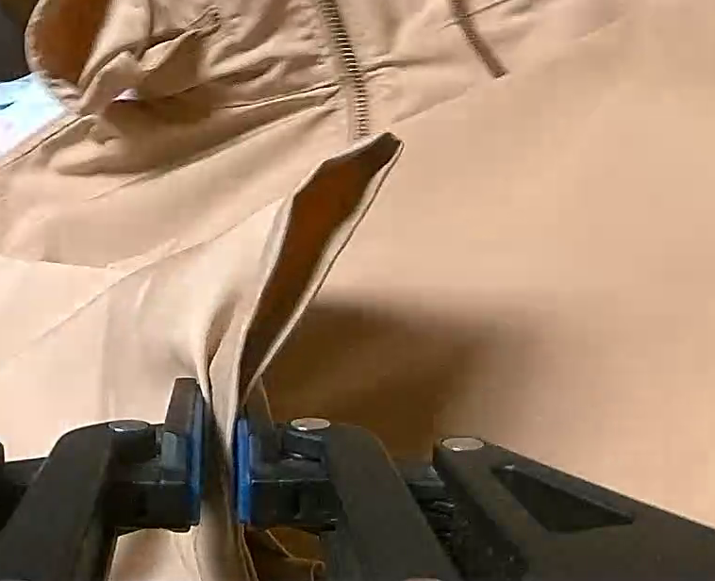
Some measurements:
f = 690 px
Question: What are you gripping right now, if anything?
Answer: A fold of tan fabric

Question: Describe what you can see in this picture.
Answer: A black gripper with blue pads pinches part of a tan garment with a zipper, which is spread out and fills most of the view.

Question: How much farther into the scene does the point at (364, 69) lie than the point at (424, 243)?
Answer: Approx. 6.9 cm.

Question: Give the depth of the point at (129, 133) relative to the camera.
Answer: Approx. 34.2 cm.

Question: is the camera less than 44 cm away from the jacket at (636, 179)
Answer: Yes.

